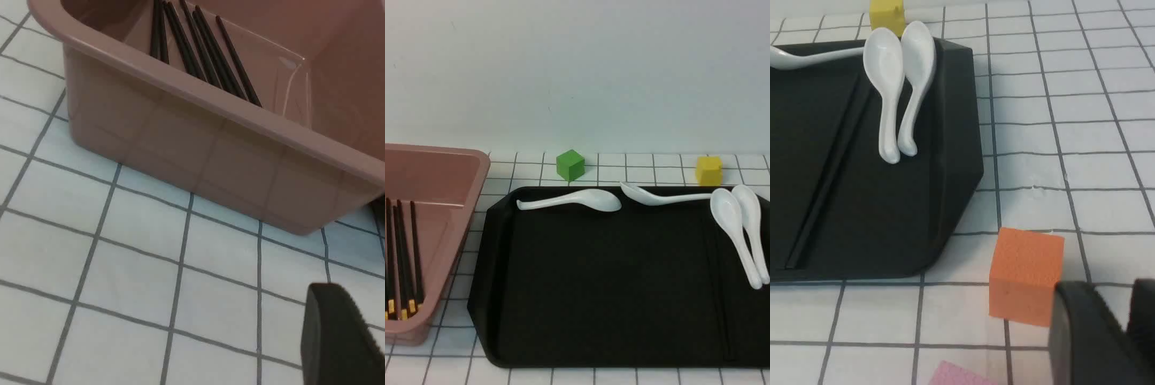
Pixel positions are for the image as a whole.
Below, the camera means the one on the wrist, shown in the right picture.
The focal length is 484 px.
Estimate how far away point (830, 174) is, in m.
0.37
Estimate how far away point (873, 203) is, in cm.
34.2
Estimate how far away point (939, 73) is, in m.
0.42
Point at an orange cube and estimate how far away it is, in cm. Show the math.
Location: (1026, 272)
Opposite edges: (1016, 322), (1033, 231)
Span in the image = sqrt((1033 - 1016)^2 + (322 - 231)^2) = 93 px
True span: about 5.0 cm
Depth = focal length * true span / span in the image = 484 * 5.0 / 93 = 26.0 cm
